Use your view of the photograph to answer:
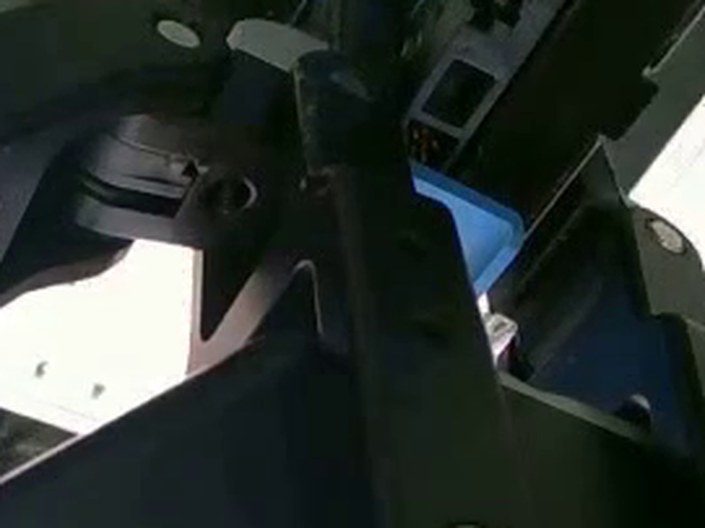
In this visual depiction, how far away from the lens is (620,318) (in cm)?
11.7

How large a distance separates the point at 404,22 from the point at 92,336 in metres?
0.58

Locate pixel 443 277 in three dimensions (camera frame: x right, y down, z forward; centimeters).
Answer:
(0.8, 0.1, 9.3)

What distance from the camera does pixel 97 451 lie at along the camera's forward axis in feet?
0.24

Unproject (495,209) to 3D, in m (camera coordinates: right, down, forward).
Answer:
(0.017, -0.007, 0.121)

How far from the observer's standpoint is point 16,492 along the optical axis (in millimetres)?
69

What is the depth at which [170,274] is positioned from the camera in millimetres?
645

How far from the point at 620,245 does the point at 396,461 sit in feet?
0.20

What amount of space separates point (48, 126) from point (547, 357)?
0.219 ft

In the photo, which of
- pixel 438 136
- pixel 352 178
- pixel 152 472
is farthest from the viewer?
pixel 438 136

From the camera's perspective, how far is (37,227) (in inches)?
4.13

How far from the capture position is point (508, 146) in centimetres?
12.6

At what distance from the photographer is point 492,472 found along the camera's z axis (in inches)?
3.02

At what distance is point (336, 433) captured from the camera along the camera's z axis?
8.1 cm

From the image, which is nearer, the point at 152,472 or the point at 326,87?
the point at 152,472

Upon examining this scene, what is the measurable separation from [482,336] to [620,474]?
0.056ft

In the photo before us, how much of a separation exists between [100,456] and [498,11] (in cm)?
7.1

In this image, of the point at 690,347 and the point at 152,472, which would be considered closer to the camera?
the point at 152,472

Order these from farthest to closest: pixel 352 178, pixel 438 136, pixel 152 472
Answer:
pixel 438 136 > pixel 352 178 > pixel 152 472

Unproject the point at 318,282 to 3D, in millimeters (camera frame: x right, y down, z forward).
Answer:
(-3, 1, 94)

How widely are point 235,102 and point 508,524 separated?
0.199ft

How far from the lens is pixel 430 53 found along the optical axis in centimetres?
12.6
